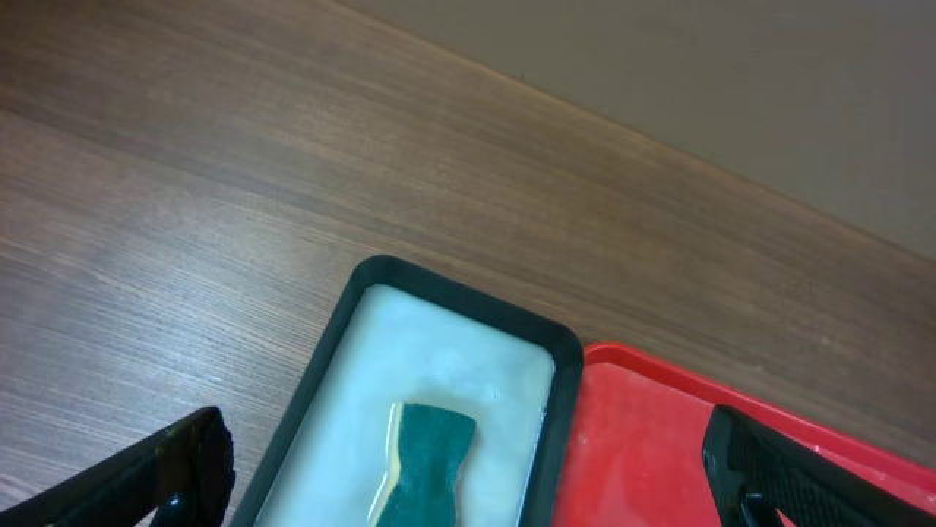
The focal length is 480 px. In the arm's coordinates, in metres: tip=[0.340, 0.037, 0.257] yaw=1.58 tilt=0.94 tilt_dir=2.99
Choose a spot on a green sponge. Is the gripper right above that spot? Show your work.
Green sponge: at (430, 438)
Going straight down, the gripper lands at: (380, 482)
Gap right in the image ≈ 0.029 m
Gap up in the image ≈ 0.028 m
Image right, in the arm's axes = (cos(yaw), sin(yaw)) = (cos(1.58), sin(1.58)) = (-0.009, 1.000)
Image up, in the arm's axes = (-sin(yaw), cos(yaw)) = (-1.000, -0.009)
Move = gap right × image right + gap up × image up = 0.029 × (-0.009, 1.000) + 0.028 × (-1.000, -0.009) = (-0.028, 0.029) m
Goal = tip + move = (0.340, 0.037) + (-0.028, 0.029) = (0.312, 0.066) m
Length of the move = √((-0.028)² + 0.029²) = 0.040 m
Lined up (within 0.02 m)? 0.040 ≥ 0.02, so no
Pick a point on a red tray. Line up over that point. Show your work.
Red tray: at (635, 483)
Going straight down, the gripper lands at: (380, 482)
Gap right in the image ≈ 0.196 m
Gap up in the image ≈ 0.003 m
Image right, in the arm's axes = (cos(yaw), sin(yaw)) = (cos(1.58), sin(1.58)) = (-0.009, 1.000)
Image up, in the arm's axes = (-sin(yaw), cos(yaw)) = (-1.000, -0.009)
Move = gap right × image right + gap up × image up = 0.196 × (-0.009, 1.000) + 0.003 × (-1.000, -0.009) = (-0.005, 0.196) m
Goal = tip + move = (0.340, 0.037) + (-0.005, 0.196) = (0.335, 0.233) m
Length of the move = √((-0.005)² + 0.196²) = 0.196 m
Lined up before moving (within 0.02 m)? 0.196 ≥ 0.02, so no
